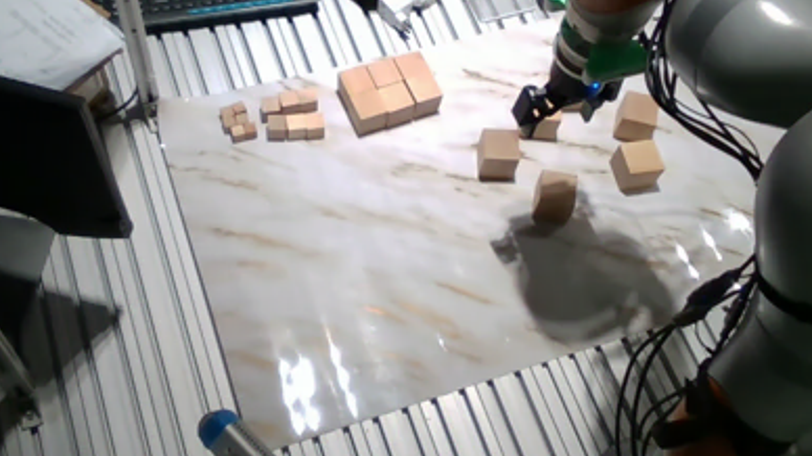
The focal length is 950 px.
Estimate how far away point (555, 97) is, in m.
1.247
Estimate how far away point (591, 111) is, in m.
1.324
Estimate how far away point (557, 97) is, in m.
1.249
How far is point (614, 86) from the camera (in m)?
1.275
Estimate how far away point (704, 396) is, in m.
0.951
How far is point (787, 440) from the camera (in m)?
0.902
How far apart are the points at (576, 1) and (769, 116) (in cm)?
30.5
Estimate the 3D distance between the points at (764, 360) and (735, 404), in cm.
6.0
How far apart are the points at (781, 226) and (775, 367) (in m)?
0.187
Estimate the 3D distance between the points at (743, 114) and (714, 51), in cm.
6.6
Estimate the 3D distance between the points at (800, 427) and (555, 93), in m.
0.534
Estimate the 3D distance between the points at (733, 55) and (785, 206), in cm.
16.9
